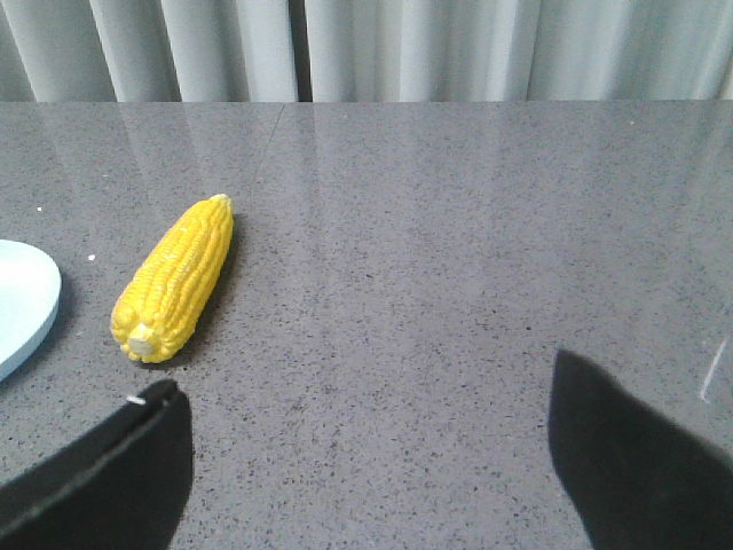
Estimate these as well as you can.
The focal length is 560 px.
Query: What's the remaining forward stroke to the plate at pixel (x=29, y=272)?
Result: I'd say 0.305 m.
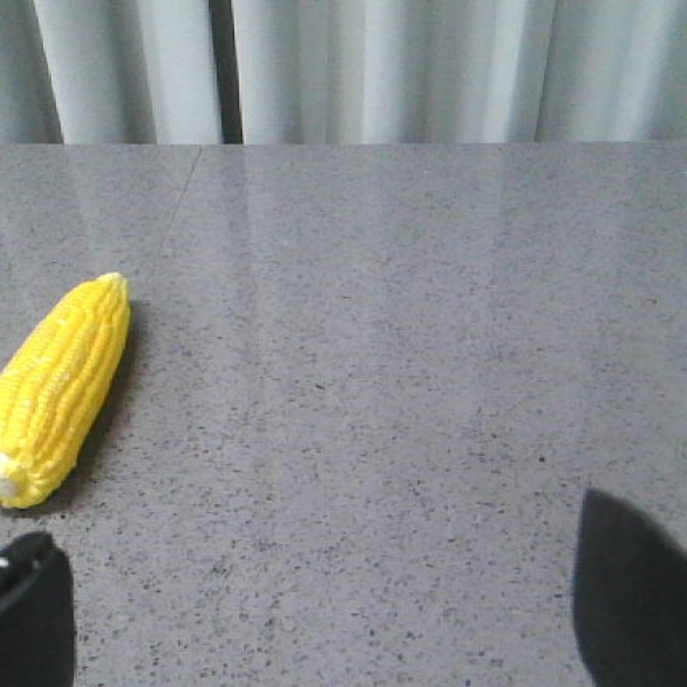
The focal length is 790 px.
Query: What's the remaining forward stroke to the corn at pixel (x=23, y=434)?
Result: I'd say 0.219 m.
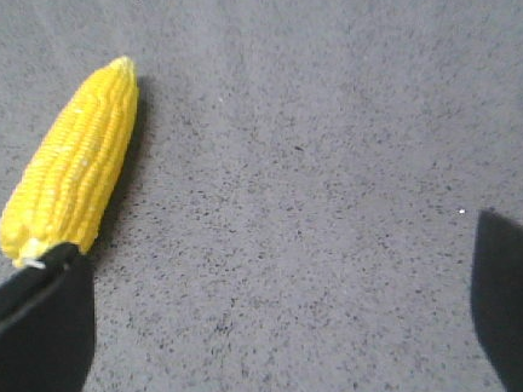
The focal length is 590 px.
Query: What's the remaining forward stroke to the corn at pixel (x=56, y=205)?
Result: I'd say 0.184 m.
